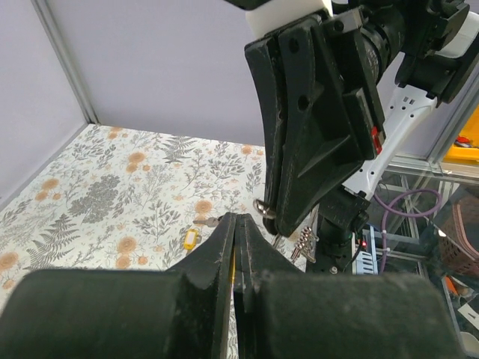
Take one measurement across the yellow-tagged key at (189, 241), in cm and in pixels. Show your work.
Actual size ~ 4.7 cm
Opposite edges: (187, 250), (194, 229)
Size in pixels = sqrt((194 - 187)**2 + (250 - 229)**2) = 22 px
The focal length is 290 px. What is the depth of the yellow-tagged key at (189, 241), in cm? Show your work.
Depth = focal length * actual size / size in pixels = 290 * 4.7 / 22 = 62.0 cm
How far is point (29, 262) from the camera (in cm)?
57.9
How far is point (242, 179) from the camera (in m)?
0.731
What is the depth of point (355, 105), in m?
0.170
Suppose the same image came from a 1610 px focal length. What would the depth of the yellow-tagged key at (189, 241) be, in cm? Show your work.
Depth = focal length * actual size / size in pixels = 1610 * 4.7 / 22 = 344.0 cm
